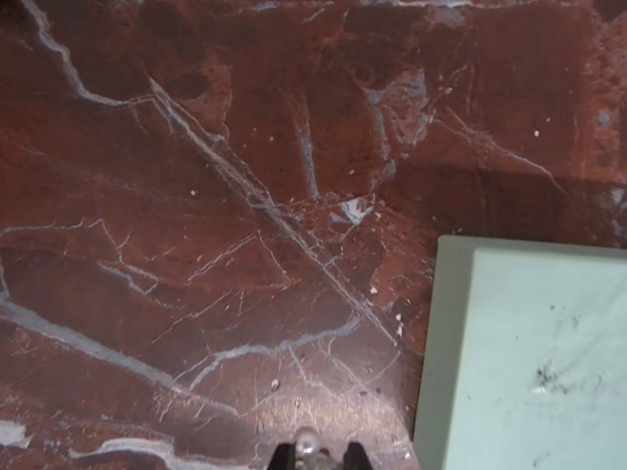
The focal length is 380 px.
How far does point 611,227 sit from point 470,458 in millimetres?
107

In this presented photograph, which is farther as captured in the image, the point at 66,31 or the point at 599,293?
the point at 66,31

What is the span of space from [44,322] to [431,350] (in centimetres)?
16.3

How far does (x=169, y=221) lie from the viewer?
0.16 metres

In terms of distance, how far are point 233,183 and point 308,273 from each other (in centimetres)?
4.6

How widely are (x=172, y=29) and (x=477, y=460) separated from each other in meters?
0.18

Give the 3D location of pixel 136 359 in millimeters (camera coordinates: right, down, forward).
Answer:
(-76, 51, 164)

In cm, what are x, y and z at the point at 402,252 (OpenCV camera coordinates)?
(3.7, 0.7, 15.9)

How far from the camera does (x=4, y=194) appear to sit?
0.15 meters

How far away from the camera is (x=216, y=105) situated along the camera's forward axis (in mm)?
151

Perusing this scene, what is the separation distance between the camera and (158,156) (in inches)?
6.05

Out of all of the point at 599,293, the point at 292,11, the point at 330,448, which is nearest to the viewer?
the point at 599,293

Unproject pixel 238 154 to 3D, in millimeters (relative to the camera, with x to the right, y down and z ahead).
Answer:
(-30, -30, 154)

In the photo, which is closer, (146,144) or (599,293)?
(599,293)

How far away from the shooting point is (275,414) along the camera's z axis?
168mm

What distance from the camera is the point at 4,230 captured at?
0.16 meters

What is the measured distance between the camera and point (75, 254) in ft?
0.52

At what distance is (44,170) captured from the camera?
0.15 metres

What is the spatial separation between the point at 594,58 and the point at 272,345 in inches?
6.62

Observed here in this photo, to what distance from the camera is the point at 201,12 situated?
147 millimetres

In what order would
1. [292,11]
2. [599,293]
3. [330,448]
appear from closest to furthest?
[599,293] < [292,11] < [330,448]
